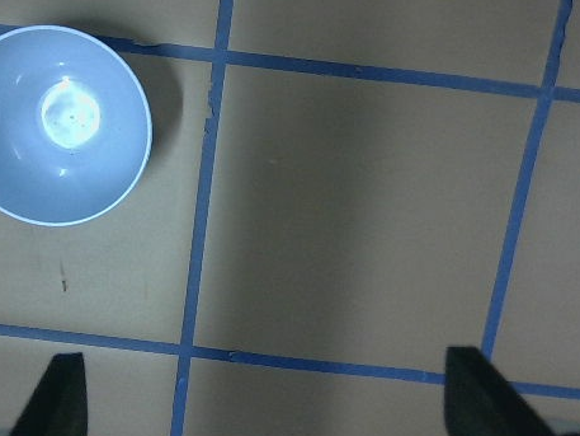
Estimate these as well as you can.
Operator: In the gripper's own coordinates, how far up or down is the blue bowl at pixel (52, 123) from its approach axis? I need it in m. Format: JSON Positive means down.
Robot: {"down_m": -0.046}
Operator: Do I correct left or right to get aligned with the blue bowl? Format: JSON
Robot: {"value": "left"}
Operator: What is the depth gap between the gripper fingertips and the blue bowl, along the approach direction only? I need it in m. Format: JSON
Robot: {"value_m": 0.283}
